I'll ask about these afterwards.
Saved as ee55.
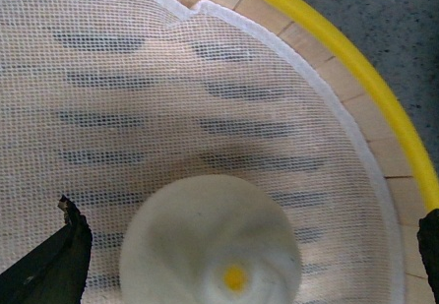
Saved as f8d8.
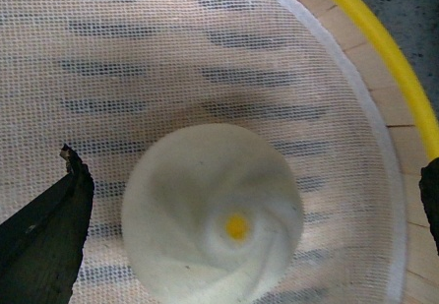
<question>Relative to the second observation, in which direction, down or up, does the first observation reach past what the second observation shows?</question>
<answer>up</answer>
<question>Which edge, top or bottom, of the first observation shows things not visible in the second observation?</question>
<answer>top</answer>
